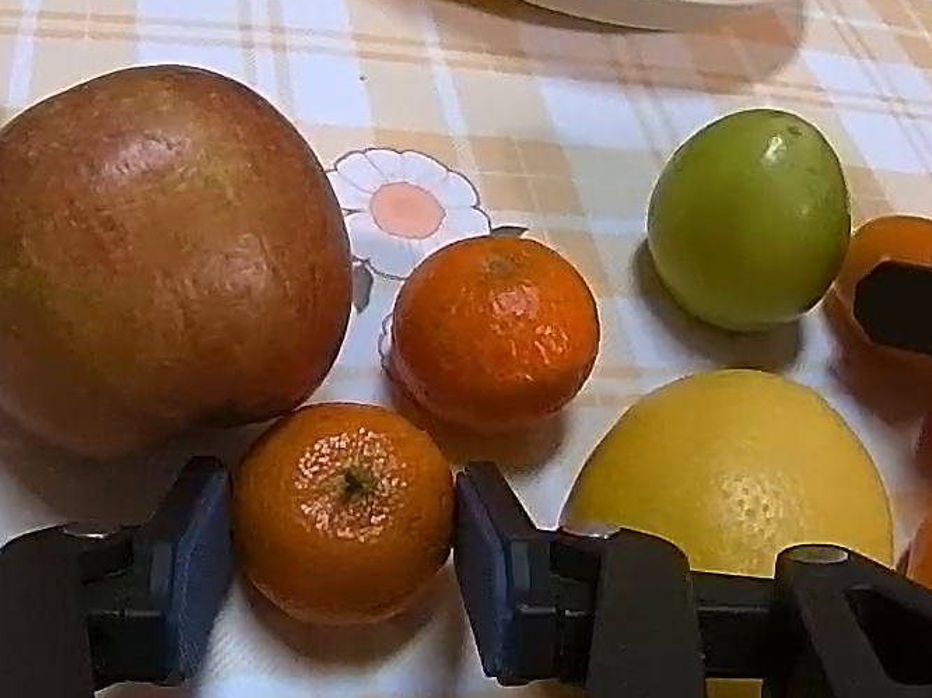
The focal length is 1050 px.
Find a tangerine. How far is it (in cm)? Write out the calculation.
Position in the image: (339, 491)
Opposite edges: (342, 403), (342, 624)
Apparent size = 624 − 403 = 221 px
True size ≈ 3.3 cm
Distance = focal length × true size / apparent size = 1050 × 3.3 / 221 = 15.7 cm
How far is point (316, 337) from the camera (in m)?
0.161
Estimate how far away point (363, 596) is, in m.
0.141
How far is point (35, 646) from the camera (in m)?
0.080
